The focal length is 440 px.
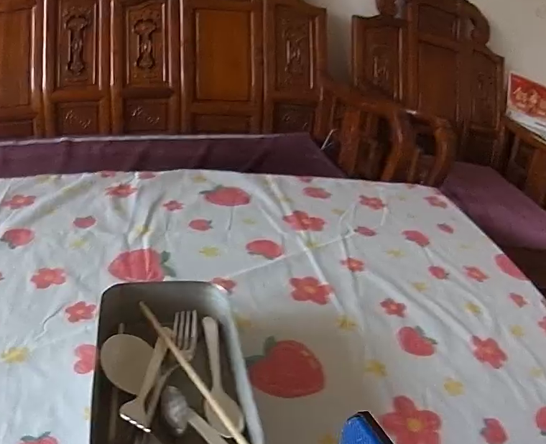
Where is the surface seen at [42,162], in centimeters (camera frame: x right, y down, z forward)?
(-60.9, -18.1, 107.2)

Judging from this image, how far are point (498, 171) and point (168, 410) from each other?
1723mm

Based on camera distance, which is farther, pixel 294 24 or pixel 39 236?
pixel 294 24

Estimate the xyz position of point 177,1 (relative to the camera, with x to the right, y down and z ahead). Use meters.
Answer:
(-0.261, -0.725, 1.286)

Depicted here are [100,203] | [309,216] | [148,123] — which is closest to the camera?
[100,203]

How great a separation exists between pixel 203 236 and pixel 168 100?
0.876 m

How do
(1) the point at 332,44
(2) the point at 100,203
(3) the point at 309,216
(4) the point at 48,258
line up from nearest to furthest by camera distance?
(4) the point at 48,258 < (2) the point at 100,203 < (3) the point at 309,216 < (1) the point at 332,44

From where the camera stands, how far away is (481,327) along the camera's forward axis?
0.532 metres

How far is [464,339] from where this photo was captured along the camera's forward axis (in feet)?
1.656

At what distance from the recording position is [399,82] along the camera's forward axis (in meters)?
1.526

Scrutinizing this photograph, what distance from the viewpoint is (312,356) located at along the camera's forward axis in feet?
1.435

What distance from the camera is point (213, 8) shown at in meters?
1.319

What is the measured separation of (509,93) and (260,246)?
159.3 centimetres

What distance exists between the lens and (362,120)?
116.1 cm

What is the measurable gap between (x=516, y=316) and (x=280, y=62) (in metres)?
1.111

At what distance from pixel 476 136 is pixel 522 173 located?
0.770ft

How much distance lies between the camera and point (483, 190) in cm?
131.3

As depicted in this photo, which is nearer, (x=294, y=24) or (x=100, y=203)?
(x=100, y=203)

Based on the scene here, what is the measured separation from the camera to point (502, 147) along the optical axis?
1.624 metres

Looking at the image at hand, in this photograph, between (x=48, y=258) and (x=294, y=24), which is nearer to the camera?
(x=48, y=258)

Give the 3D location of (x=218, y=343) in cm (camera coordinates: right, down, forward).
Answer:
(-5.1, 11.7, 41.3)

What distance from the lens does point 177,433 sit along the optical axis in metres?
0.307

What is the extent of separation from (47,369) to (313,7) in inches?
55.05
